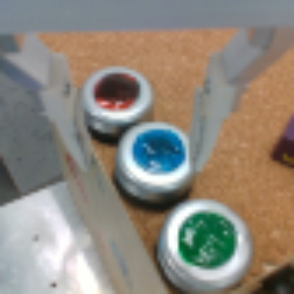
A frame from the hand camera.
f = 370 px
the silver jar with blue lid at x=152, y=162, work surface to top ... 4.3 cm
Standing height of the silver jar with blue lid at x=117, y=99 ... 4.1 cm
